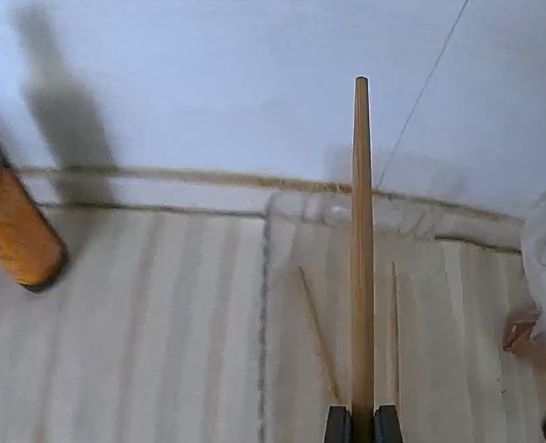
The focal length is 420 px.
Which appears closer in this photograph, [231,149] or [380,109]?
[380,109]

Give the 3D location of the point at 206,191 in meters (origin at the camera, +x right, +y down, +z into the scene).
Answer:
(-0.065, -0.031, 0.400)

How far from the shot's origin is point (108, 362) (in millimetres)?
337

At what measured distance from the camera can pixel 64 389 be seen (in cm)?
32.1

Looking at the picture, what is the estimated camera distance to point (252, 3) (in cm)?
24.0

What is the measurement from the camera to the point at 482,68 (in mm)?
251

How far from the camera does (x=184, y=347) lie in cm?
34.8

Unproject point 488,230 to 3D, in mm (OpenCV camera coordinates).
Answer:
(227, 3, 400)

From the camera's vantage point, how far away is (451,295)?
38.2cm

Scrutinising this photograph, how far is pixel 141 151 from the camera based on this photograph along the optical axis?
1.223 feet

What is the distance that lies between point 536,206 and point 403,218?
0.137m

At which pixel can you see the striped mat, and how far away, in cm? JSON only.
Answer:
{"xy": [118, 391], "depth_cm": 32.4}

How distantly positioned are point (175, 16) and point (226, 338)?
0.859ft

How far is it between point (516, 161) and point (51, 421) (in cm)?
47.6

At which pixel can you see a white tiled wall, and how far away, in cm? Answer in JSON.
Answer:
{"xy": [220, 18], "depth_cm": 25.1}

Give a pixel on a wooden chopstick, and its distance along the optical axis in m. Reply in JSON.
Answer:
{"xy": [362, 256], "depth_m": 0.132}

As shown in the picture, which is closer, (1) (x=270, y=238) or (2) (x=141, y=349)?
(2) (x=141, y=349)

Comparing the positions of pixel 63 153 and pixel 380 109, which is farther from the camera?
pixel 63 153

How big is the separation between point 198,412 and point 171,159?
0.225 meters

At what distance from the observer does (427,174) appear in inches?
14.17
